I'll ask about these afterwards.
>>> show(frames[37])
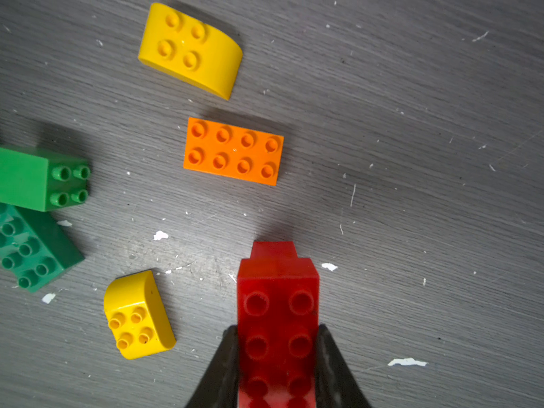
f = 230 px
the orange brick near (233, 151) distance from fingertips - 10.3 centimeters.
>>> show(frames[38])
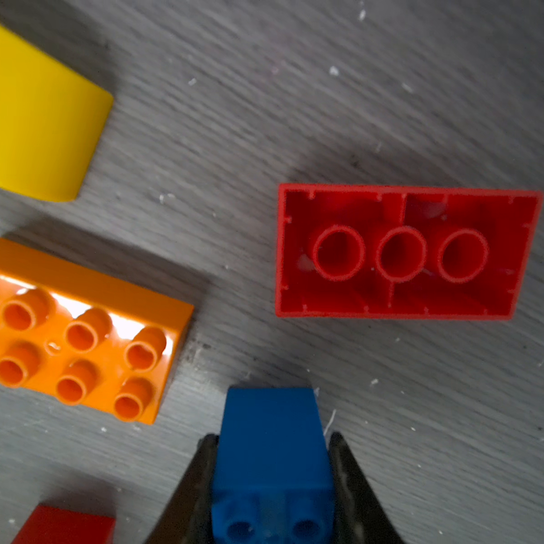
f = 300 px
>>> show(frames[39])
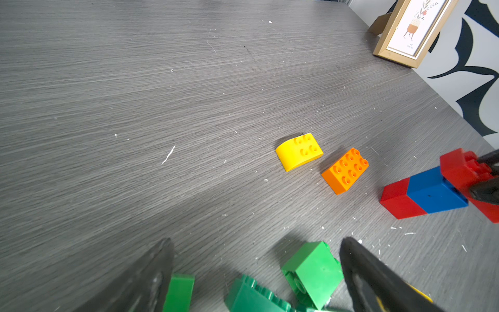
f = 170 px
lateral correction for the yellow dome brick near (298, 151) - Right.
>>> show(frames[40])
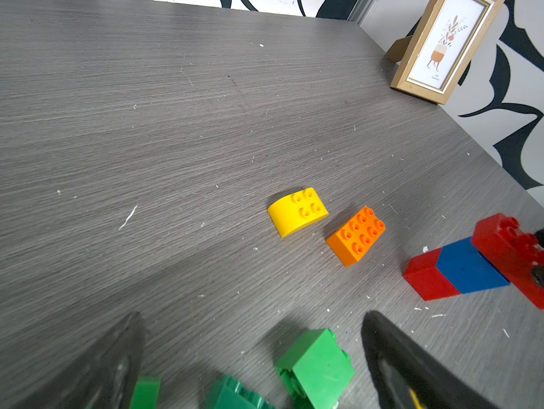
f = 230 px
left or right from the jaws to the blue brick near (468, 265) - Right.
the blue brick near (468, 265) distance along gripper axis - 9.1 centimeters.
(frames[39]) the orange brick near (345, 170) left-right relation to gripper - Right.
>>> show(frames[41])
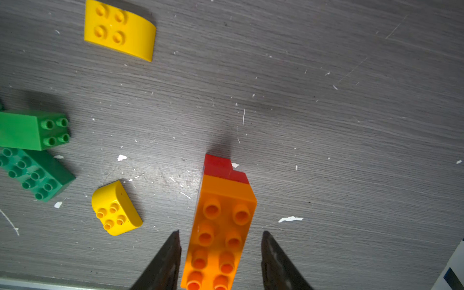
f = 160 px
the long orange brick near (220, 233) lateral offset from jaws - Left 0.2 centimeters.
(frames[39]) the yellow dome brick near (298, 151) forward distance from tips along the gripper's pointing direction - 13.3 centimeters.
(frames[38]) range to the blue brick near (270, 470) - 8.0 centimeters.
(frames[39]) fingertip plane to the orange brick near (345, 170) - 12.8 centimeters.
